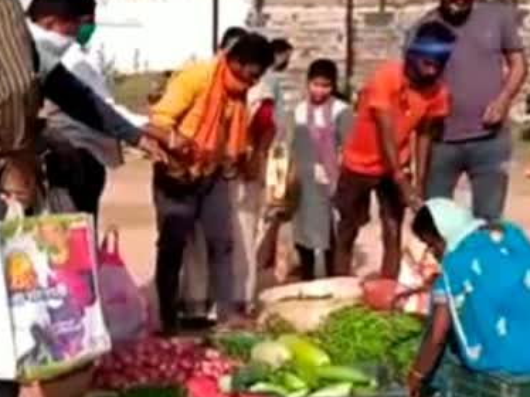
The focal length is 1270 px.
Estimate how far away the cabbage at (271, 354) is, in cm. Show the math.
Edges: (250, 354), (291, 354)
Actual size ≈ 17.6 cm
Size in the image = 291 - 250 = 41 px
Depth = focal length × actual size / size in the image = 1270 × 17.6 / 41 = 545.2 cm
